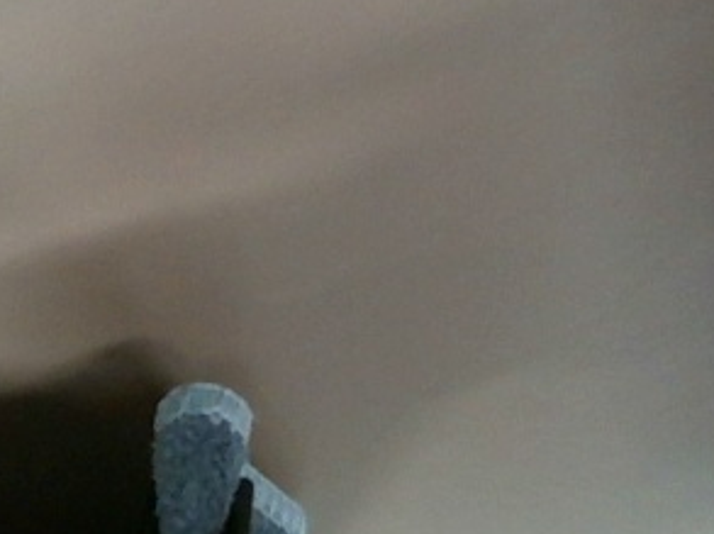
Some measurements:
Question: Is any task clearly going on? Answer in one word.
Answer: No

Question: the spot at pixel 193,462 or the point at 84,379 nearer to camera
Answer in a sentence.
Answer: Looking at the spot at pixel 193,462 and the point at 84,379, what sits nearer the lens is the spot at pixel 193,462.

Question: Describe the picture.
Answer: Two grey, rough-textured gripper fingertips with paler edges are at the bottom, in front of a plain, blurry beige-grey surface with soft shadows and a dark area at the lower left.

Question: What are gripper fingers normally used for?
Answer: They are used for grasping and holding objects.

